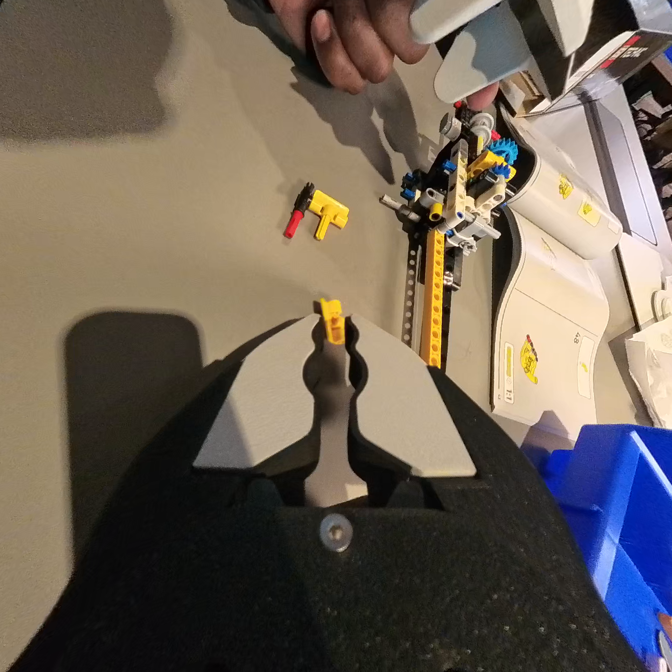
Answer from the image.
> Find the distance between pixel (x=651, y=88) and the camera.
About 169.3 centimetres.
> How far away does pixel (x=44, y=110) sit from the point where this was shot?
About 12.6 centimetres.
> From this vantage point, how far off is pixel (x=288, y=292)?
About 15.5 centimetres.
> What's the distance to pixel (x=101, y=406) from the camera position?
About 11.0 centimetres.
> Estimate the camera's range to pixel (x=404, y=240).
About 20.3 centimetres.
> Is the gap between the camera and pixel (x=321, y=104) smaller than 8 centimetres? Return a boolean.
False
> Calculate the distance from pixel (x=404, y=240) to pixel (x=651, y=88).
About 276.6 centimetres.
